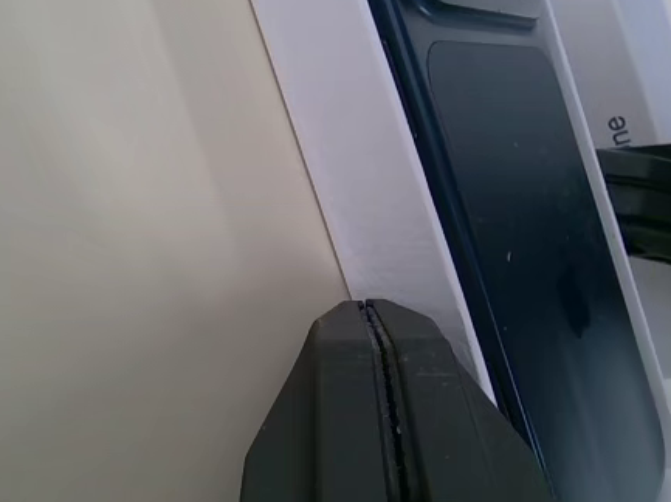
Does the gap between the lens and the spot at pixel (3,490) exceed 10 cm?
Nope.
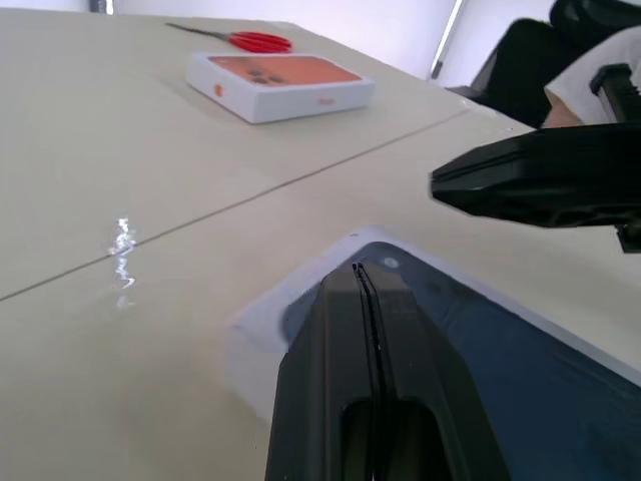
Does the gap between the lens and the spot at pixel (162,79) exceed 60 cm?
Nope.
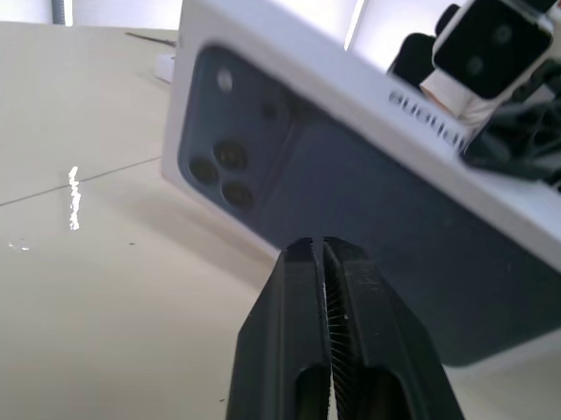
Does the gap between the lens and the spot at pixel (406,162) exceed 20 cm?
Nope.
